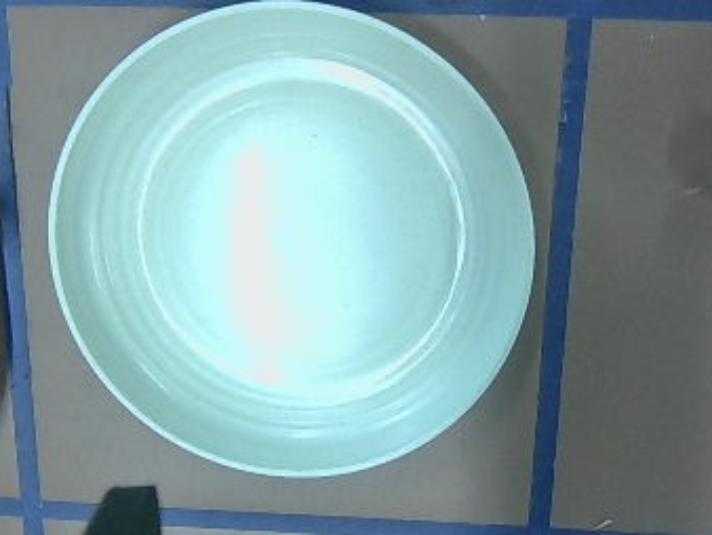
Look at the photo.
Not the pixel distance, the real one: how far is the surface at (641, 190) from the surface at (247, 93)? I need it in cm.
16.7 cm
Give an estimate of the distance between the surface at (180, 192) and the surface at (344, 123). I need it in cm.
7.5 cm
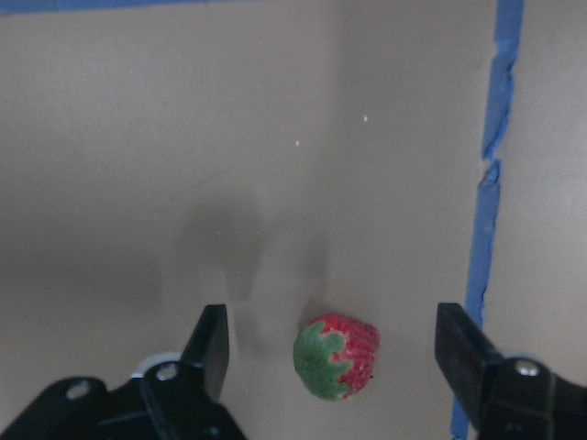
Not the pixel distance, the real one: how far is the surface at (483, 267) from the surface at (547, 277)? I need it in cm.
3.2 cm
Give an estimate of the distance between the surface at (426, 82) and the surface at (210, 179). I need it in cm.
8.2 cm
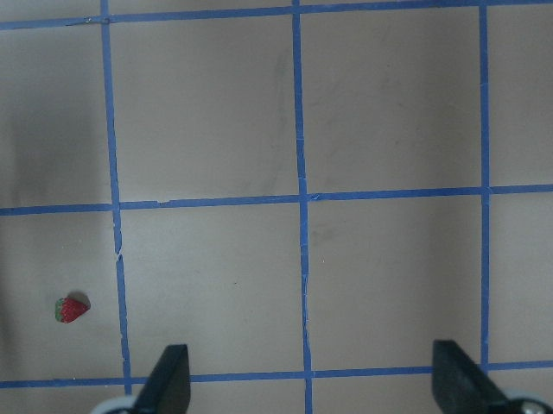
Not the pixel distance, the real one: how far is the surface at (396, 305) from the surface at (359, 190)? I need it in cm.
16.3 cm
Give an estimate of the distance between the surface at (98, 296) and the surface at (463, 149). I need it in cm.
51.6 cm
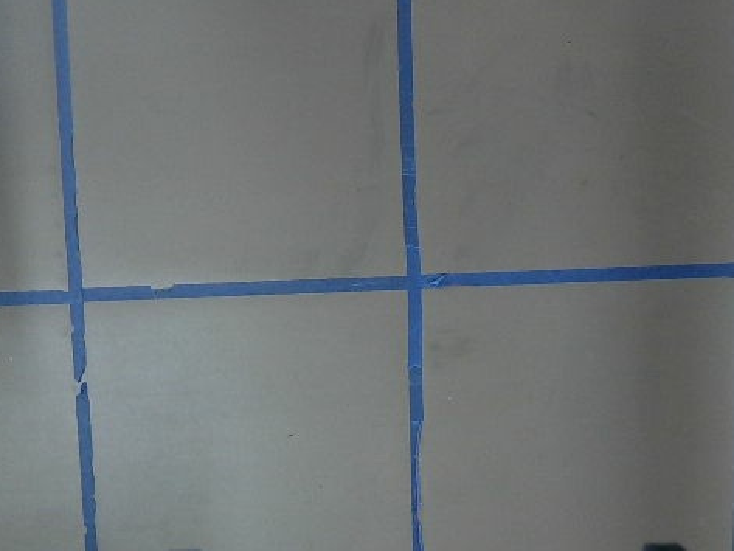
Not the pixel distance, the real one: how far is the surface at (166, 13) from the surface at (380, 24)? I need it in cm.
15.0 cm
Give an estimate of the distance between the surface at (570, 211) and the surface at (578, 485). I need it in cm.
20.1 cm
